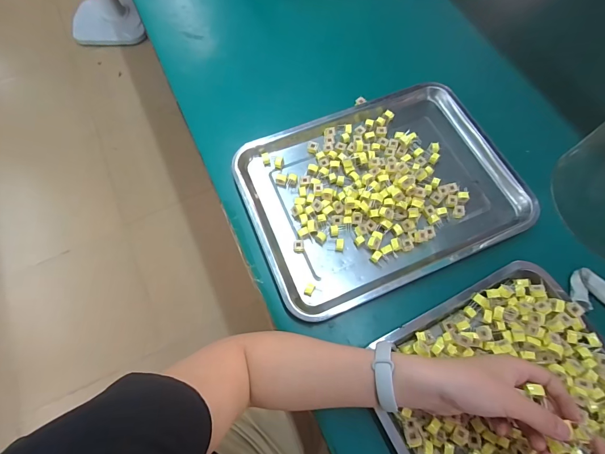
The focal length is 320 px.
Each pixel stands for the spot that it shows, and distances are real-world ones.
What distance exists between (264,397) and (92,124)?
1.54 m

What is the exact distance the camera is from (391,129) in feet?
1.83

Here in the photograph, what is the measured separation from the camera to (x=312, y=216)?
1.554 ft

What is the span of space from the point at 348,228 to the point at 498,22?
1.08m

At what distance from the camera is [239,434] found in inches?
19.23

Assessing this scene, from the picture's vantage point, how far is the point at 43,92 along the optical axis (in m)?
1.49

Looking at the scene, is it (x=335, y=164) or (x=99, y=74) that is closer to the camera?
(x=335, y=164)

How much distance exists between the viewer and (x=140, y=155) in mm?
1370

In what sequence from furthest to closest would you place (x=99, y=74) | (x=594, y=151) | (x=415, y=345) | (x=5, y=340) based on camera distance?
(x=99, y=74), (x=5, y=340), (x=594, y=151), (x=415, y=345)

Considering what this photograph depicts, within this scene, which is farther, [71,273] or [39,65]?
[39,65]

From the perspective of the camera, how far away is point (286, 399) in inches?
13.94

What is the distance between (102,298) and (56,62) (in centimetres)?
117.6

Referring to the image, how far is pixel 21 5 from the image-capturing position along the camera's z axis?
164.5 centimetres

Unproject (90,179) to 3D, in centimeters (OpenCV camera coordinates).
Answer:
(-85.8, -19.2, 131.1)

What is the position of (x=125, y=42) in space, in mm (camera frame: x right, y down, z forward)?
(-817, -851, 1492)

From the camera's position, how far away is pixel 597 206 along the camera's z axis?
44.0cm

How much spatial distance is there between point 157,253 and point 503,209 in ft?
3.49

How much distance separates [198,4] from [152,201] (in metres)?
0.83

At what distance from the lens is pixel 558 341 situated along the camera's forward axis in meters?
0.38

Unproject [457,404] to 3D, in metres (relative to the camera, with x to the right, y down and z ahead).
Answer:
(0.140, 0.161, 0.293)

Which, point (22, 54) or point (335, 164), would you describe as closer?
point (335, 164)

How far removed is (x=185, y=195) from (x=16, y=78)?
1034 millimetres

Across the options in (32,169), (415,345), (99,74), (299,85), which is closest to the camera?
(415,345)
